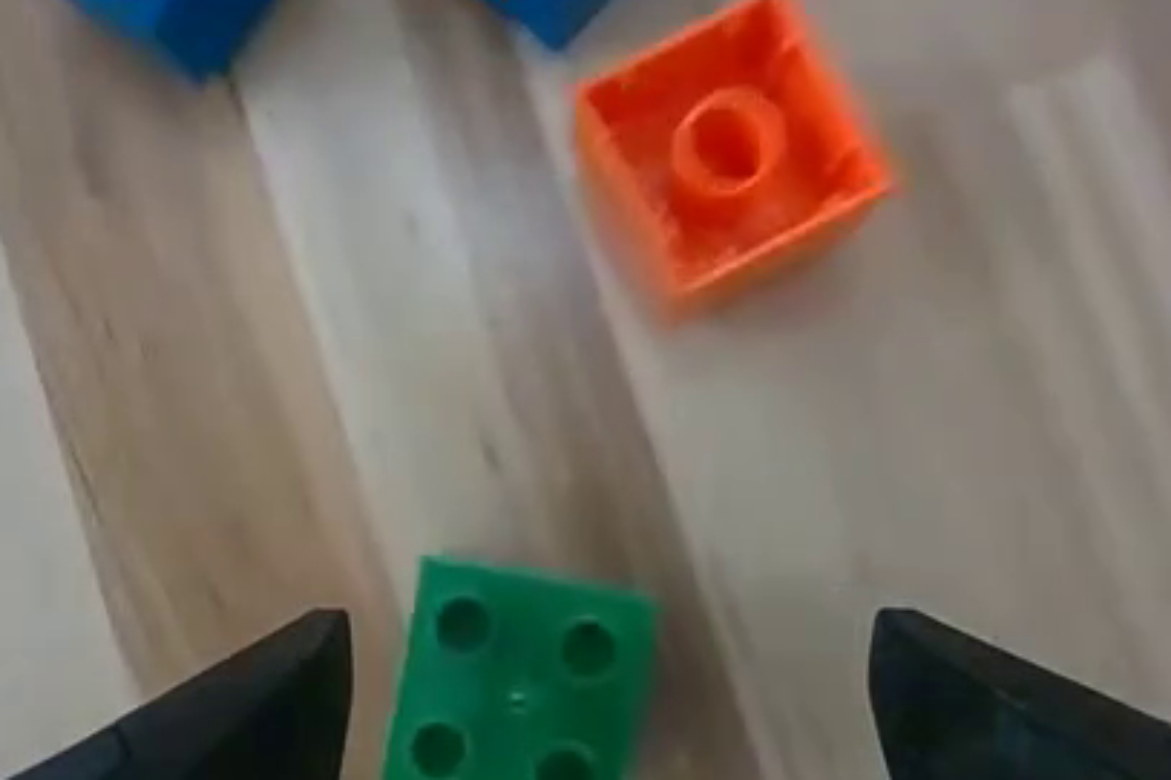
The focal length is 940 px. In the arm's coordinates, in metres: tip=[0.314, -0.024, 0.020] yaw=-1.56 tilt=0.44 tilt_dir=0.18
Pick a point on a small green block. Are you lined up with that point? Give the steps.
Small green block: pixel (516, 697)
Where the gripper would land: (620, 649)
Gap right in the image ≈ -0.013 m
Gap up in the image ≈ -0.006 m
Image right, in the arm's axes = (cos(yaw), sin(yaw)) = (cos(-1.56), sin(-1.56)) = (0.011, -1.000)
Image up, in the arm's axes = (-sin(yaw), cos(yaw)) = (1.000, 0.011)
Move = gap right × image right + gap up × image up = -0.013 × (0.011, -1.000) + (-0.006) × (1.000, 0.011) = (-0.006, 0.013) m
Goal = tip + move = (0.314, -0.024) + (-0.006, 0.013) = (0.308, -0.011) m
Distance to move = √((-0.006)² + 0.013²) = 0.014 m
Lined up (within 0.02 m)? 0.014 < 0.02, so yes
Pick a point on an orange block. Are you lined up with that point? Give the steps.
Orange block: pixel (729, 145)
Where the gripper would land: (620, 649)
Gap right in the image ≈ 0.016 m
Gap up in the image ≈ 0.068 m
Image right, in the arm's axes = (cos(yaw), sin(yaw)) = (cos(-1.56), sin(-1.56)) = (0.011, -1.000)
Image up, in the arm's axes = (-sin(yaw), cos(yaw)) = (1.000, 0.011)
Move = gap right × image right + gap up × image up = 0.016 × (0.011, -1.000) + 0.068 × (1.000, 0.011) = (0.068, -0.015) m
Goal = tip + move = (0.314, -0.024) + (0.068, -0.015) = (0.382, -0.039) m
Distance to move = √(0.068² + (-0.015)²) = 0.070 m
Lined up (within 0.02 m)? 0.070 ≥ 0.02, so no
